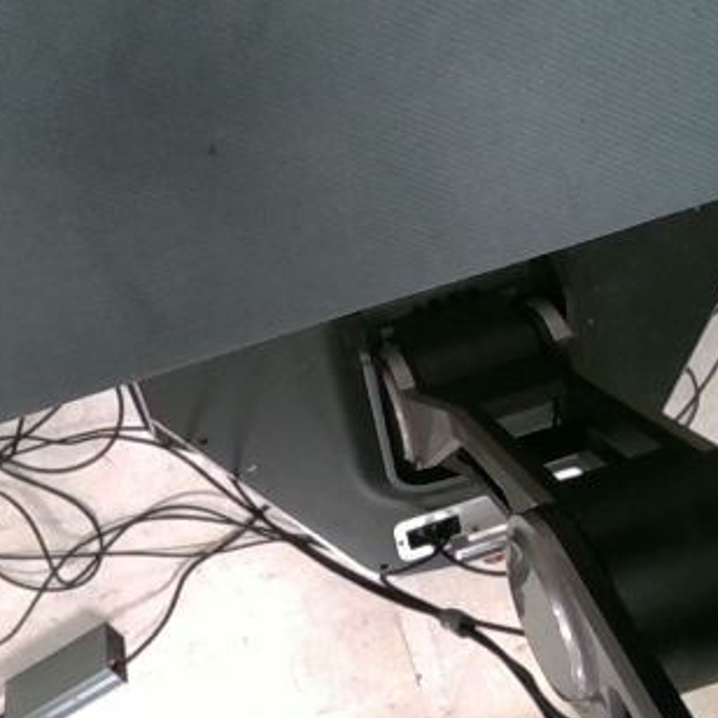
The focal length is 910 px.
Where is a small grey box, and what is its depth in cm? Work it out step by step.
Pixel: (82, 672)
Opposite edges: (49, 658), (78, 707)
Size in pixels = sqrt((78 - 49)**2 + (707 - 658)**2) = 57 px
True size ~ 9.0 cm
Depth = focal length * true size / size in pixels = 910 * 9.0 / 57 = 143.7 cm
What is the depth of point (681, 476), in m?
0.497
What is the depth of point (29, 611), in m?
1.402
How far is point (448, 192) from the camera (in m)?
0.178
